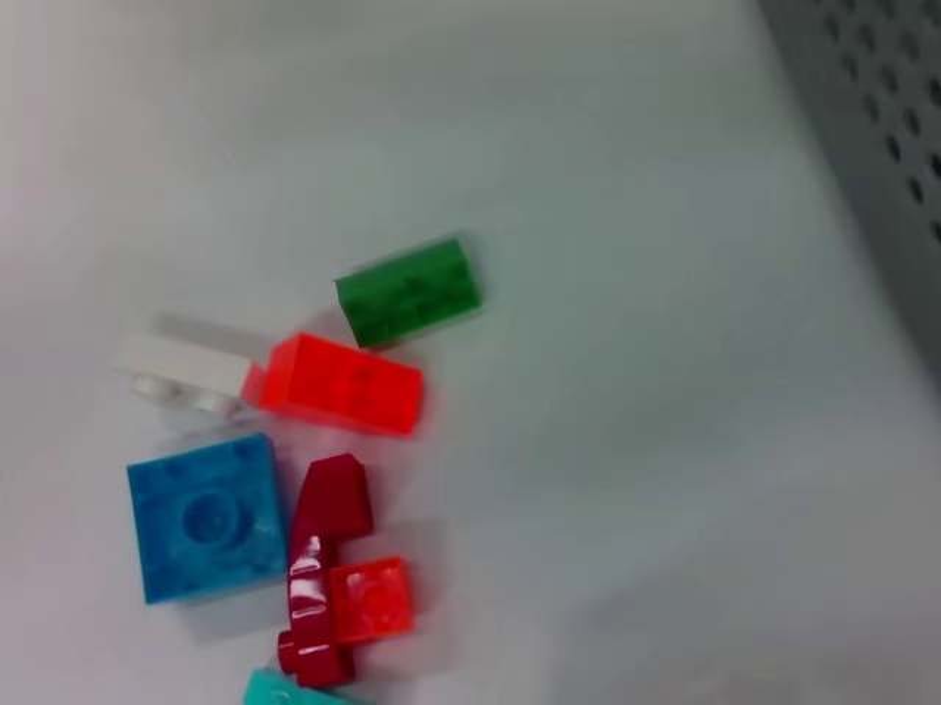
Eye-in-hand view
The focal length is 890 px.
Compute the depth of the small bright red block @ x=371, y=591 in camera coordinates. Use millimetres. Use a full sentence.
Looking through the camera, the small bright red block @ x=371, y=591 is about 195 mm away.
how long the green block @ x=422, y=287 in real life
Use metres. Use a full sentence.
Physically, the green block @ x=422, y=287 is about 0.031 m in length.
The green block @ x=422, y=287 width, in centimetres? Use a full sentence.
The green block @ x=422, y=287 measures 1.8 cm across.
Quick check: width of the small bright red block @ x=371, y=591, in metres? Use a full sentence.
The breadth of the small bright red block @ x=371, y=591 is about 0.017 m.
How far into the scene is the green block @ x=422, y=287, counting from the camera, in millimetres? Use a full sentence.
Seen from the camera, the green block @ x=422, y=287 lies at a depth of 214 mm.
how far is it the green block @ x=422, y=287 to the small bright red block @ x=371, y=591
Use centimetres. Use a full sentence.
The green block @ x=422, y=287 and the small bright red block @ x=371, y=591 are 7.1 cm apart.
